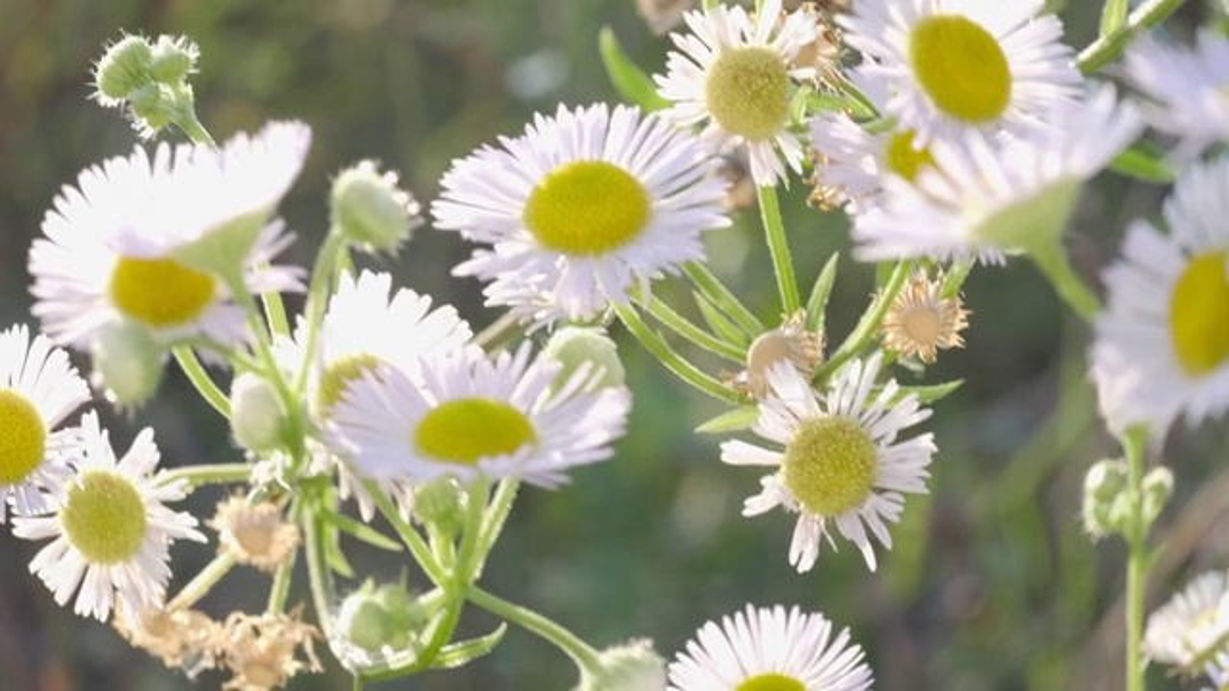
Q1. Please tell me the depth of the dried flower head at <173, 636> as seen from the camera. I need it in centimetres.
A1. 20.6 centimetres.

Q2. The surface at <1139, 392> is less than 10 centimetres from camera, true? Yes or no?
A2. No.

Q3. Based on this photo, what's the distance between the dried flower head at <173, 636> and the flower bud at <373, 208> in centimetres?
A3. 4.2 centimetres.

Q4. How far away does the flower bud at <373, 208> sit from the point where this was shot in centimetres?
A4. 18.0 centimetres.

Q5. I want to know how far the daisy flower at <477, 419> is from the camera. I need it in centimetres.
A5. 17.9 centimetres.

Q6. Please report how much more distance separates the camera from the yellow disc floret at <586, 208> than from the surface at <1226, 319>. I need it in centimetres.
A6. 4.1 centimetres.

